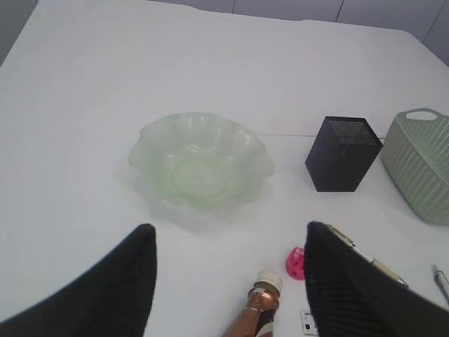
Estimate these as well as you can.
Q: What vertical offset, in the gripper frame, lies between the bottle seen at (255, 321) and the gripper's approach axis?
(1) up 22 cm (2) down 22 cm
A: 2
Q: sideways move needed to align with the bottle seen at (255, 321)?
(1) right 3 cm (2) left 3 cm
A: 1
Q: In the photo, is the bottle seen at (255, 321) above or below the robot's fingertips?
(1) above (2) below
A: 2
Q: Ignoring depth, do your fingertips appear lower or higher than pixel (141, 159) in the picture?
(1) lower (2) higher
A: 1
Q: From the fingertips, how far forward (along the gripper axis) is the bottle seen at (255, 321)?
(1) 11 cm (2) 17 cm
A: 2
